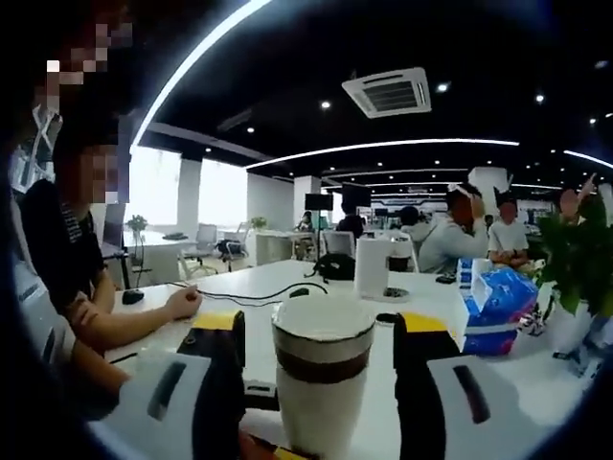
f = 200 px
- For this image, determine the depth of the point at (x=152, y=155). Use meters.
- Looks like 3.313 m.
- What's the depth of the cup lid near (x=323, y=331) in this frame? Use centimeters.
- Roughly 8.7 cm.
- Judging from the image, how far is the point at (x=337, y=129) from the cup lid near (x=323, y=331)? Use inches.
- Close to 171.8 in.
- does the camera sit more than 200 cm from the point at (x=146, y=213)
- Yes
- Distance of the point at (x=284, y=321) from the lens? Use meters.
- The camera is 0.092 m from the point at (x=284, y=321).
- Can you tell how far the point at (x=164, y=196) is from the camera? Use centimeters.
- The camera is 371.1 cm from the point at (x=164, y=196).
